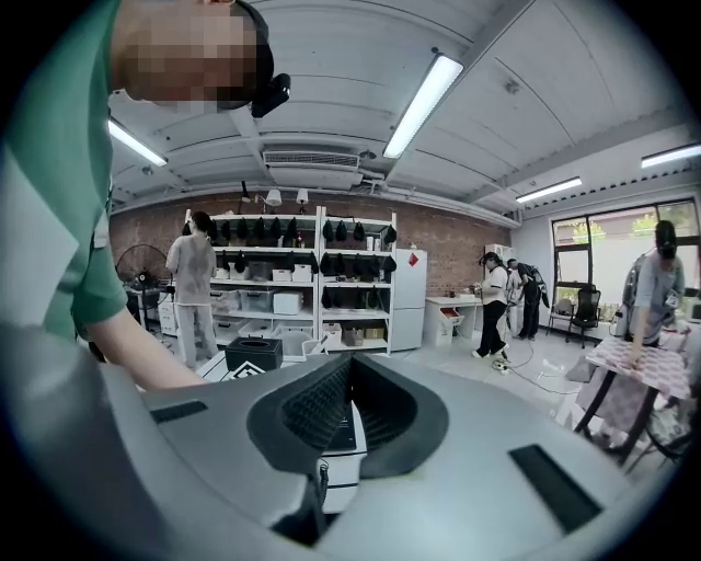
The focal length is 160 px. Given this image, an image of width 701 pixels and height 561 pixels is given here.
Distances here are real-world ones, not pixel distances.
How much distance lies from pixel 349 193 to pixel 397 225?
1060mm

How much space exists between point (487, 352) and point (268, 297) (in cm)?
338.9

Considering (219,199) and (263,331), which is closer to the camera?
(263,331)

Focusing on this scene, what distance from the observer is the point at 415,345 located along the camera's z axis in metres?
2.42

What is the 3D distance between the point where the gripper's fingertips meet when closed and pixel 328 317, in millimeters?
2130

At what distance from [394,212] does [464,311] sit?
2.37 metres

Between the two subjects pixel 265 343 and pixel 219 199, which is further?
pixel 219 199

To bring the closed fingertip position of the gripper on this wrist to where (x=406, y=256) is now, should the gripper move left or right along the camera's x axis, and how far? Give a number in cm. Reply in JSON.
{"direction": "right", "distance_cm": 80.3}

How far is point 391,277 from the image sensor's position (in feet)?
7.45

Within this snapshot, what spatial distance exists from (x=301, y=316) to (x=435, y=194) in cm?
359.7

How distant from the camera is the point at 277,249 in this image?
2.04 meters

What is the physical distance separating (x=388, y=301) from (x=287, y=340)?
1643mm

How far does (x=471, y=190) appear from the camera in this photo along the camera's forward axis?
277.3cm

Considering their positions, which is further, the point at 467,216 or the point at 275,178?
the point at 467,216

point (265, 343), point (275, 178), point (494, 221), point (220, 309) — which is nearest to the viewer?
point (265, 343)

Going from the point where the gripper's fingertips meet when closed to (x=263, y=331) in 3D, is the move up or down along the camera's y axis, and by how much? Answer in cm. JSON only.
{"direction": "down", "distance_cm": 74.9}

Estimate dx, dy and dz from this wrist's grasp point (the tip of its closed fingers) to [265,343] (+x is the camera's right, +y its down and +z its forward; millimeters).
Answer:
(-350, 229, 499)

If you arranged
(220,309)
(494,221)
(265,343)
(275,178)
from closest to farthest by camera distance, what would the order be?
(265,343)
(220,309)
(275,178)
(494,221)

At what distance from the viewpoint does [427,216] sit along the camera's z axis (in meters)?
3.15

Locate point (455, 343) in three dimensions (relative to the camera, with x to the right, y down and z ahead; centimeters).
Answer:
(190.0, 127.8, 266.0)

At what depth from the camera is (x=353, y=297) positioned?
2.41 metres

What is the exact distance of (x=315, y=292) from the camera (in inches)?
82.93

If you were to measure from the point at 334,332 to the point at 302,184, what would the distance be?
2.46m

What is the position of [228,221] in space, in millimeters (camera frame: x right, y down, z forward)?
(-1715, -730, 1919)

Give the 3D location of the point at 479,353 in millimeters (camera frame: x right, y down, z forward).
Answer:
(2016, 1255, 2115)

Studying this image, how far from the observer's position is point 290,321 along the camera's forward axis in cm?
215.8

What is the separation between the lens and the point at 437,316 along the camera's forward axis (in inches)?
101.82
